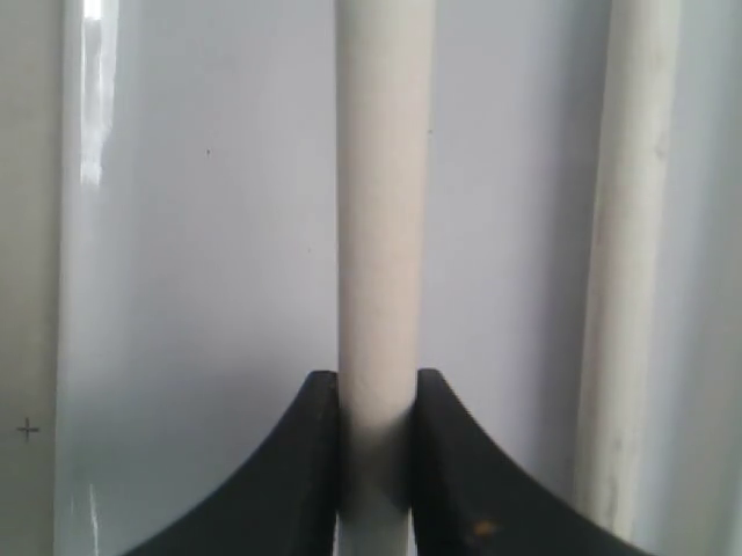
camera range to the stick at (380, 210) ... 0.084 meters
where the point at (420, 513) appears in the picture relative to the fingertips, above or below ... below
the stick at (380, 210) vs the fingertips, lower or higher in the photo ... higher
